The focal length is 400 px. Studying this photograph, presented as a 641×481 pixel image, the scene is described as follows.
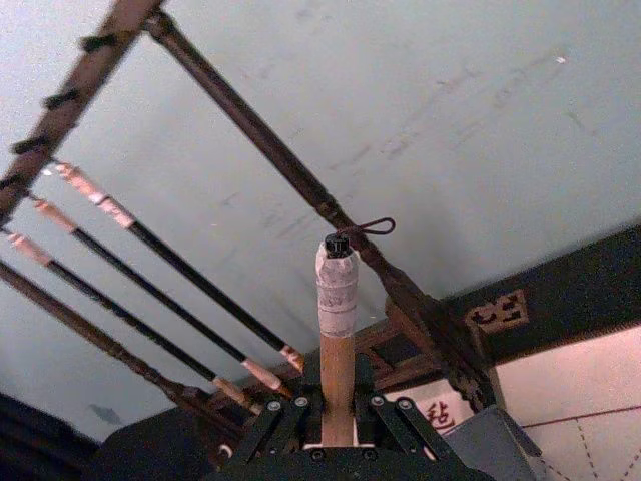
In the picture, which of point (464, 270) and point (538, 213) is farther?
point (464, 270)

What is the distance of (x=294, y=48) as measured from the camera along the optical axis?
28.4 centimetres

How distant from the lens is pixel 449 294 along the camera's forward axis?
0.41 metres

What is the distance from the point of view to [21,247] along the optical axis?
26.5 cm

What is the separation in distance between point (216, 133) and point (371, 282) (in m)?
0.21

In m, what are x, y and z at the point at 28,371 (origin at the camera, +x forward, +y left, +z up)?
(0.711, 0.527, -0.237)

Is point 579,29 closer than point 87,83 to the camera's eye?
No

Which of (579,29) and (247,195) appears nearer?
(579,29)

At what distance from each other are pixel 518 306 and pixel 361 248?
18.5cm

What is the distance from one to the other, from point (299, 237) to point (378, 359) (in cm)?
14.8

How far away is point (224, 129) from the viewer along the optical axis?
33.5cm

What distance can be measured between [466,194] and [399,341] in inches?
5.34

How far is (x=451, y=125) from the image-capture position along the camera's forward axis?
0.30 metres

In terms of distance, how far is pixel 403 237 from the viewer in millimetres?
374

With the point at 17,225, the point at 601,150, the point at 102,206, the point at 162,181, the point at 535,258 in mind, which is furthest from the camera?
the point at 17,225

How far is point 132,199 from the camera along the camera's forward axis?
40.4 centimetres

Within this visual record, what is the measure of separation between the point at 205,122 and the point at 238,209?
0.09 m

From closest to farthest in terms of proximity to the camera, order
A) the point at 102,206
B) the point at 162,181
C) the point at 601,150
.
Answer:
the point at 102,206, the point at 601,150, the point at 162,181

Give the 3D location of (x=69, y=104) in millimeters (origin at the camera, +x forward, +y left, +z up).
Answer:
(209, 133, 73)

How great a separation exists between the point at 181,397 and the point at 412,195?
28.2 cm

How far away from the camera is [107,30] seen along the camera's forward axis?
0.596 ft

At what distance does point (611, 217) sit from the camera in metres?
0.32

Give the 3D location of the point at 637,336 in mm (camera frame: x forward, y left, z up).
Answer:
(259, -211, -63)
